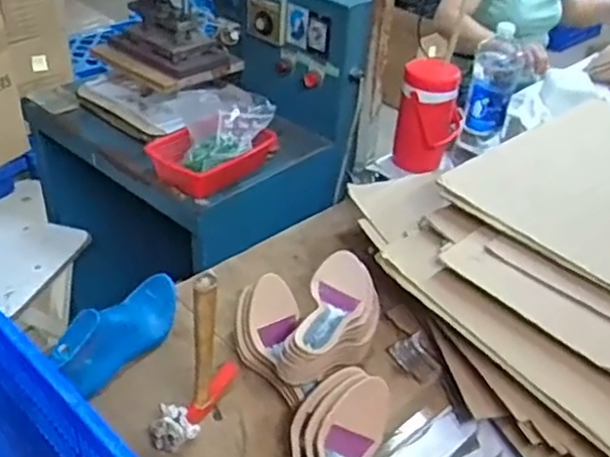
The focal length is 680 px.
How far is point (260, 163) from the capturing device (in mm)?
1329

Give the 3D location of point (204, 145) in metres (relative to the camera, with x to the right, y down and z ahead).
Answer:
(-0.180, -0.149, 1.215)

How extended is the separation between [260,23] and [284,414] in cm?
89.7

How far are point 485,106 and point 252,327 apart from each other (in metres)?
0.707

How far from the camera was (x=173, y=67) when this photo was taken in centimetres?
140.0

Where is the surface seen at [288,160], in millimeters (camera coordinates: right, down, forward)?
(-35, -143, 1422)

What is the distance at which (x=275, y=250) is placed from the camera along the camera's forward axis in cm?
123.5

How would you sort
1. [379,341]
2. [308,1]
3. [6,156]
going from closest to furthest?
1. [379,341]
2. [308,1]
3. [6,156]

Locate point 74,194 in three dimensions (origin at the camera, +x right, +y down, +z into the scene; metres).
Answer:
(-0.547, -0.080, 1.616)

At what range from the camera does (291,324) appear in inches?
39.31

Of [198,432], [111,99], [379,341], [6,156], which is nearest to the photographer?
[198,432]

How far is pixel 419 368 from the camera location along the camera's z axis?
101.3cm

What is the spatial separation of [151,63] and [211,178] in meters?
0.343

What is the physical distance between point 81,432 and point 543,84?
1.383 metres

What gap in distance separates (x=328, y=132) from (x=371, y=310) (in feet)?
1.958

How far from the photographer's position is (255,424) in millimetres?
913

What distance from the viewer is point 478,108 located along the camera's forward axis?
136.9cm

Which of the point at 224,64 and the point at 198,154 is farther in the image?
the point at 224,64

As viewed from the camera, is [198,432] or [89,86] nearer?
[198,432]

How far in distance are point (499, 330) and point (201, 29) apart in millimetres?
917

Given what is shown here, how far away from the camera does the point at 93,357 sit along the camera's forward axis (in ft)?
3.028

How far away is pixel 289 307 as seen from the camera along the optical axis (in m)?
1.016

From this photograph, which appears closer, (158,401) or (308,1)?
(158,401)
